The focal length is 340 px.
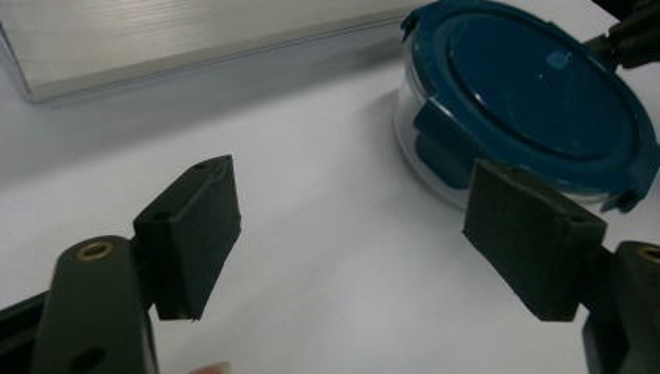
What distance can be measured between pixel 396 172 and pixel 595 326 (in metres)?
0.155

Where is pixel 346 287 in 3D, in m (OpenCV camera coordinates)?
(0.008, 0.051, 0.173)

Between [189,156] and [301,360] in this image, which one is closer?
[301,360]

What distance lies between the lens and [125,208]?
164mm

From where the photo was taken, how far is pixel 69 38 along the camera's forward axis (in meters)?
0.192

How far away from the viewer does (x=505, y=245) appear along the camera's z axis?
0.093m

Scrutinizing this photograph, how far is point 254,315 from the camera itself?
155mm

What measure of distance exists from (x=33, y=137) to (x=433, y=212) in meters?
0.224

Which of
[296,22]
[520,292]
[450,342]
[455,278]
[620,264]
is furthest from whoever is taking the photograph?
[296,22]

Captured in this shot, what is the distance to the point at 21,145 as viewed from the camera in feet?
0.547

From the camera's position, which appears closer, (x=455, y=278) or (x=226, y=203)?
(x=226, y=203)

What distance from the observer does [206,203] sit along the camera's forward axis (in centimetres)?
8.3

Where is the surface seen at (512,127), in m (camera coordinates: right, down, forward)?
(0.091, -0.030, 0.168)

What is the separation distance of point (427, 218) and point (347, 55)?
14.8cm

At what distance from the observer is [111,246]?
7.0 cm

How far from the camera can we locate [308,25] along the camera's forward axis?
25.2 cm

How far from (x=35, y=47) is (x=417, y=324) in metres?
0.254

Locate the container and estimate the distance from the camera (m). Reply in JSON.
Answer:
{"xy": [537, 94], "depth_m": 0.187}
